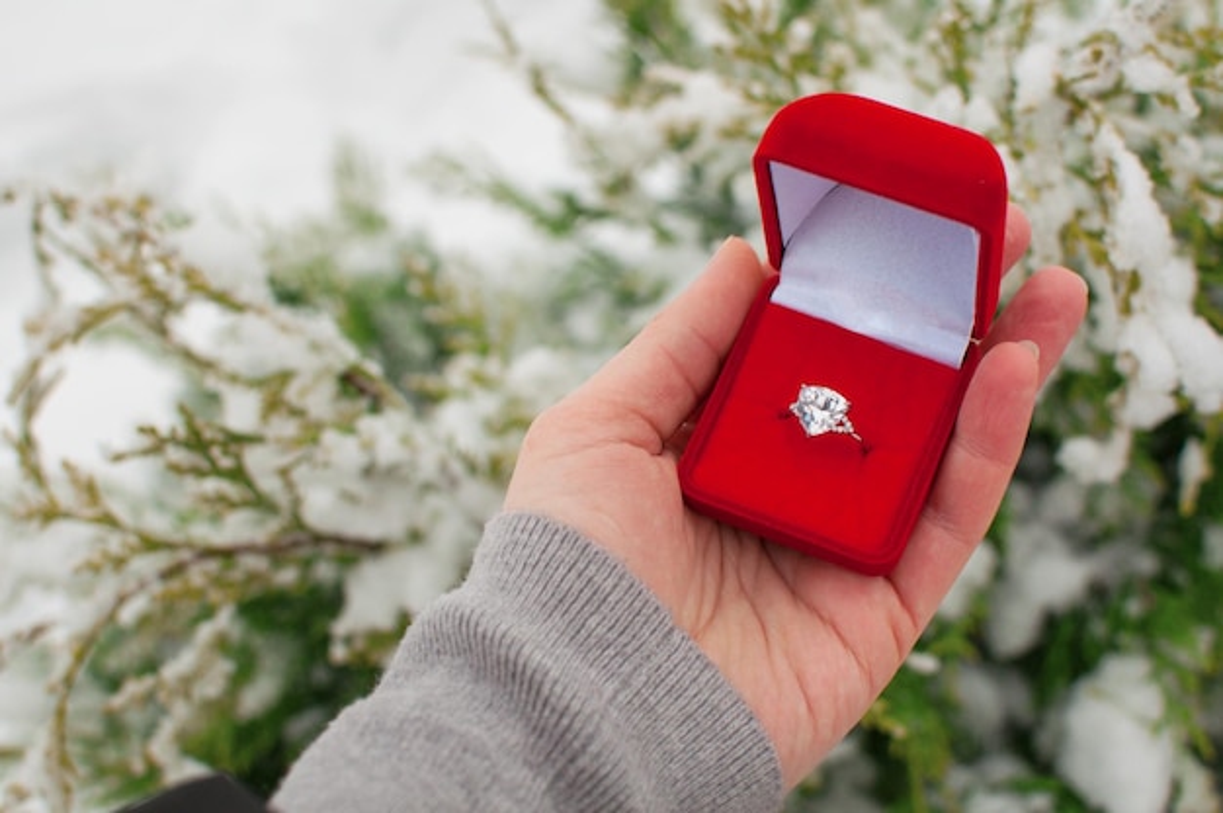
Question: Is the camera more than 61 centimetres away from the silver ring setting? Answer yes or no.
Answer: No

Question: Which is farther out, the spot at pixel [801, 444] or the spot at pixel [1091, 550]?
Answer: spot at pixel [1091, 550]

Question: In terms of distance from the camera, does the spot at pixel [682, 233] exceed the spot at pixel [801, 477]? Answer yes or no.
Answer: Yes

